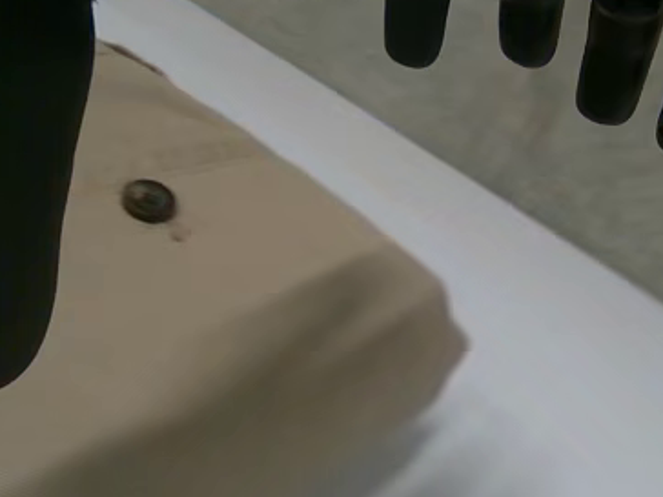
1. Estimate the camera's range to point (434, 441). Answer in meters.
0.315
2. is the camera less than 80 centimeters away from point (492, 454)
yes
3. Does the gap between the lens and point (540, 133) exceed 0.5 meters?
yes
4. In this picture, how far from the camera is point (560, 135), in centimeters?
66.2
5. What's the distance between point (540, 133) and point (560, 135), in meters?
0.019
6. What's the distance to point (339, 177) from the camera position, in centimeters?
59.9
